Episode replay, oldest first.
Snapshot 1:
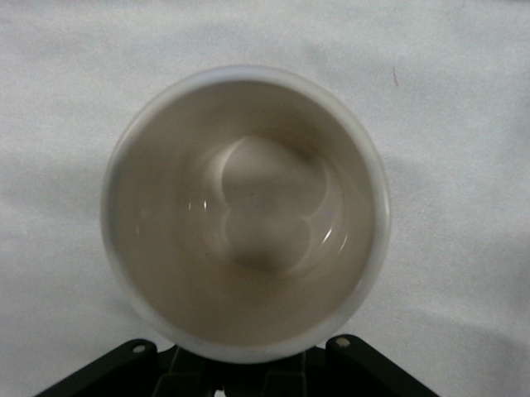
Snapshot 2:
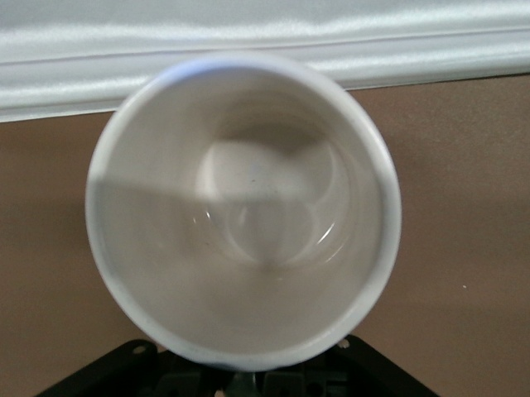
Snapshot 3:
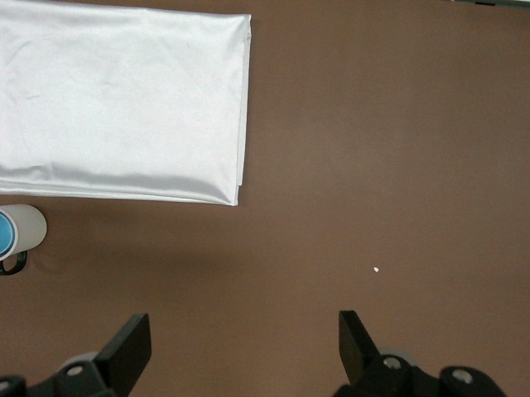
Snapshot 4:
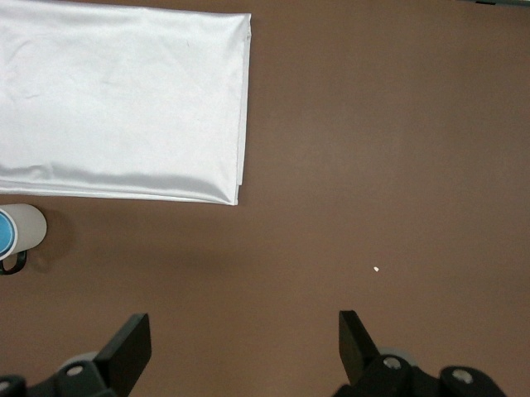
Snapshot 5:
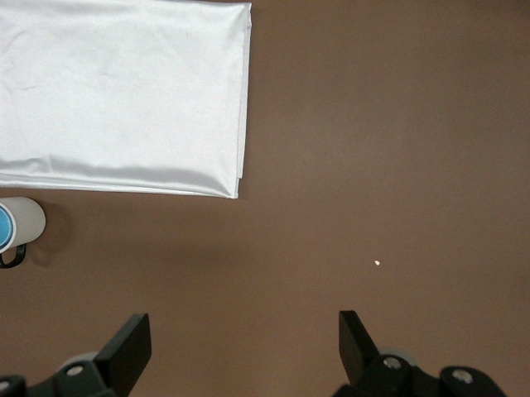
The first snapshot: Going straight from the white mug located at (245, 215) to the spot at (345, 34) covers 12.0 cm.
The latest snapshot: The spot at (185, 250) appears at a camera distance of 60.9 cm.
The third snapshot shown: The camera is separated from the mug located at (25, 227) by 54.5 cm.
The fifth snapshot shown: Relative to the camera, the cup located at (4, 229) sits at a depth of 51.0 cm.
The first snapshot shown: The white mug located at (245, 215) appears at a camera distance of 17.0 cm.
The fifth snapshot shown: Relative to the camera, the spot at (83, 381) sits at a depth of 9.7 cm.
